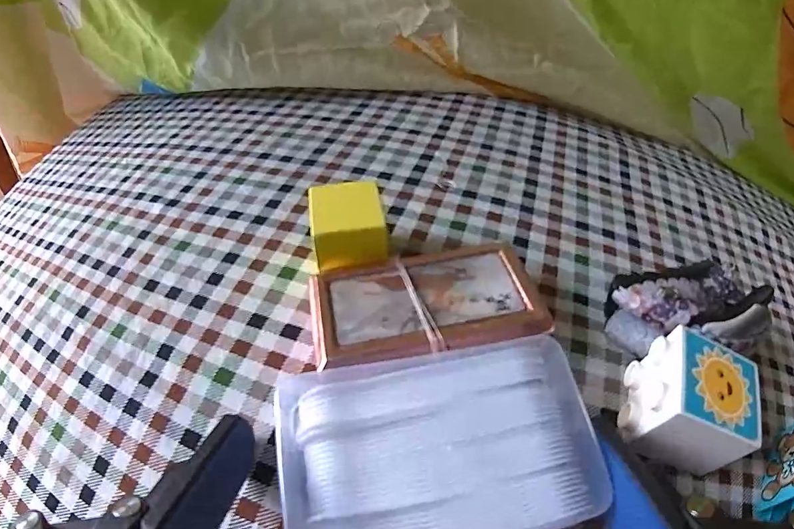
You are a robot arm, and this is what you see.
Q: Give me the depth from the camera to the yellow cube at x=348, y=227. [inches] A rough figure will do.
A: The camera is 5 in from the yellow cube at x=348, y=227.
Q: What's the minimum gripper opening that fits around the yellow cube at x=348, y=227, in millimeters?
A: Probably around 26 mm.
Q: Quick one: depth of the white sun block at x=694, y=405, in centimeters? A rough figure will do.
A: It's 9 cm away.
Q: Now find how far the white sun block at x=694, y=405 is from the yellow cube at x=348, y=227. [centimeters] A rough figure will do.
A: Just about 12 cm.
